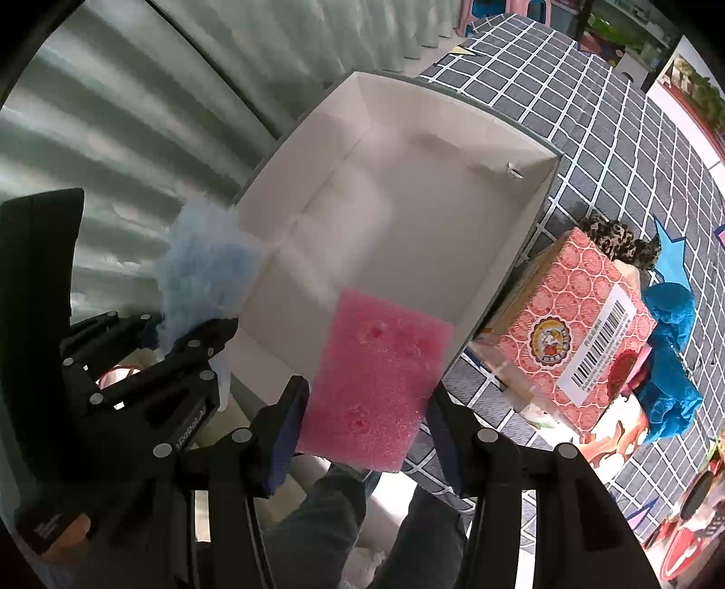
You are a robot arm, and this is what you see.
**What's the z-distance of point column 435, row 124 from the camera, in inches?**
8.5in

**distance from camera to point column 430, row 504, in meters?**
0.391m

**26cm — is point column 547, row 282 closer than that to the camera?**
yes

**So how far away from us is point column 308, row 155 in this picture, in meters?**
0.229m

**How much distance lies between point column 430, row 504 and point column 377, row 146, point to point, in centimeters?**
54.4cm

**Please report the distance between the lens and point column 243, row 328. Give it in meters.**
0.288m

